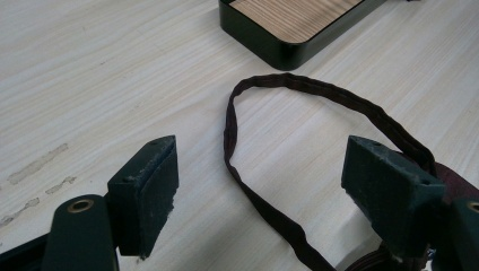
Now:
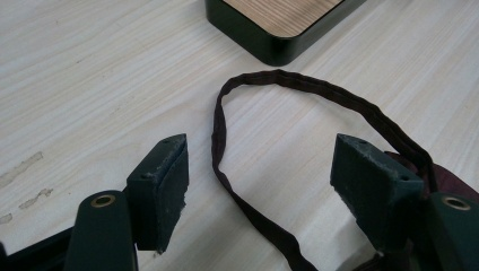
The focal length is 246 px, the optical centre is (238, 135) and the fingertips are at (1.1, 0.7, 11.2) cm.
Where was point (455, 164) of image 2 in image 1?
[459, 165]
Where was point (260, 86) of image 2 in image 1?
[270, 88]
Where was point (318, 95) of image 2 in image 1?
[324, 97]
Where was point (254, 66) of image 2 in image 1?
[264, 70]
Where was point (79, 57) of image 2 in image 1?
[103, 59]
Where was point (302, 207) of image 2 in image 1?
[308, 201]
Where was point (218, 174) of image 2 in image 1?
[230, 168]
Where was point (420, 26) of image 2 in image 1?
[424, 36]
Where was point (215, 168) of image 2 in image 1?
[227, 162]
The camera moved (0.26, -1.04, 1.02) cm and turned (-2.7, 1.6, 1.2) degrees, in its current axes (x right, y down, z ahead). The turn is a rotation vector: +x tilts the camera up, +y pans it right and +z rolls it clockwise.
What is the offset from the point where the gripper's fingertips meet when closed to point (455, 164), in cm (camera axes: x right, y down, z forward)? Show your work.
Match in image 1: (459, 165)
Lens distortion: small
Without the rotation = (459, 165) rotated by (2.7, -1.6, -1.2) degrees = (446, 148)
Shift in y = 148 - 164 = -16 px
Pixels from centre = 148 - 135 = 13 px
Depth = (focal length * move down - pixels from centre * move ahead) / shift = (246 * (-1.04) - 13 * 1.02) / (-16) = (-255.84 - 13.26) / (-16) = -269.1 / (-16) = 16.8 cm
Right of the camera ≈ 15.1 cm
Down from the camera ≈ 2.0 cm
Offset = (right, down, depth) - fingertips = (15.1, 2.0, 16.8) - (1.1, 0.7, 11.2) = (14.0, 1.3, 5.6) cm
Is that point where the fingertips would close? no
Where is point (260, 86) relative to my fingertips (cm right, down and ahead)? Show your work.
Match in image 1: (270, 88)
Lens distortion: small, but the shift is too small to rely on once the turn is undone
Depth by eye ≈ 19.3 cm
Right of the camera = (x - centre x) * depth / focal length = (260 - 238) * 19.3 / 246 = 1.7 cm
Down from the camera = (y - centre y) * depth / focal length = (86 - 135) * 19.3 / 246 = -3.8 cm
Offset = (right, down, depth) - fingertips = (1.7, -3.8, 19.3) - (1.1, 0.7, 11.2) = (0.6, -4.5, 8.1) cm
Is that point where the fingertips would close? no
